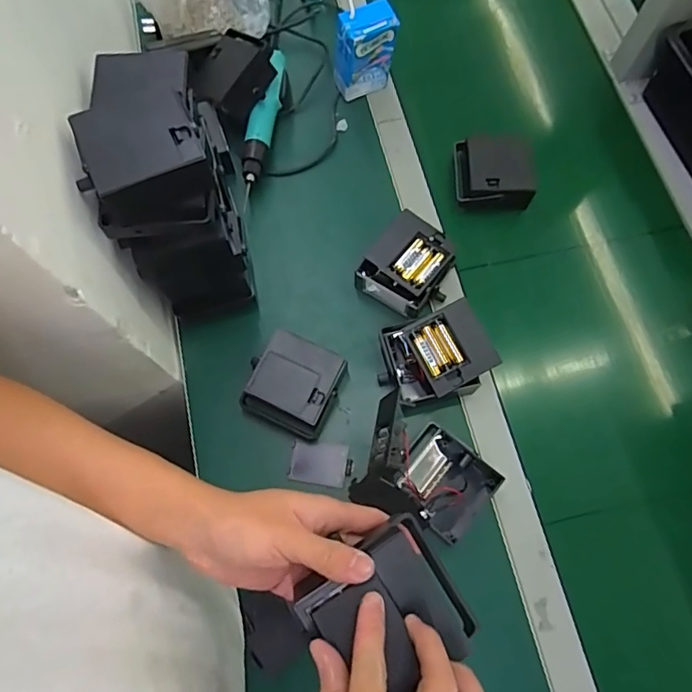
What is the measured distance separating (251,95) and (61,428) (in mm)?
494

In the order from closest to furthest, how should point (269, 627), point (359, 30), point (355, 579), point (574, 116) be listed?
point (355, 579) → point (269, 627) → point (359, 30) → point (574, 116)

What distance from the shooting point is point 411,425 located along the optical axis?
0.57m

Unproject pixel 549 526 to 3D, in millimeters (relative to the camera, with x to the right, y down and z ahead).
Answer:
(302, 269, 771)

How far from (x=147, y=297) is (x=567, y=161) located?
2.550 feet

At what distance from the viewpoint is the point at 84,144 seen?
40.5cm

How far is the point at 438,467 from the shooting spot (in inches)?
21.01

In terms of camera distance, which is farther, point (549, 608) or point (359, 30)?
point (359, 30)

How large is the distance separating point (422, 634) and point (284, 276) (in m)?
0.45

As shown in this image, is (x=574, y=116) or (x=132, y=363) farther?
(x=574, y=116)

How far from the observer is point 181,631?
1.097 ft

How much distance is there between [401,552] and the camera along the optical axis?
0.33m

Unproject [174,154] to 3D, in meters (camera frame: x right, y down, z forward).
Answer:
(-0.131, -0.146, 0.397)

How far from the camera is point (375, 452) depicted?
55.7 centimetres

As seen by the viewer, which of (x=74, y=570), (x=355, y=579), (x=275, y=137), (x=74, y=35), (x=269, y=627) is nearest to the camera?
(x=74, y=570)

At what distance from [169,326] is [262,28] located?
0.47 m

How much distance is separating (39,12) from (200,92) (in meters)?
0.31

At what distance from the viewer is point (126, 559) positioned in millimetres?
319

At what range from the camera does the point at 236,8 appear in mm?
771

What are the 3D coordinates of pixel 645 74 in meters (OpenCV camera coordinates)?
(0.410, -0.372, 0.711)

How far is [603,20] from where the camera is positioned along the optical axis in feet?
2.55

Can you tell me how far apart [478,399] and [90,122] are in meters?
0.46

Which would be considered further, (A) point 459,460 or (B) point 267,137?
(B) point 267,137
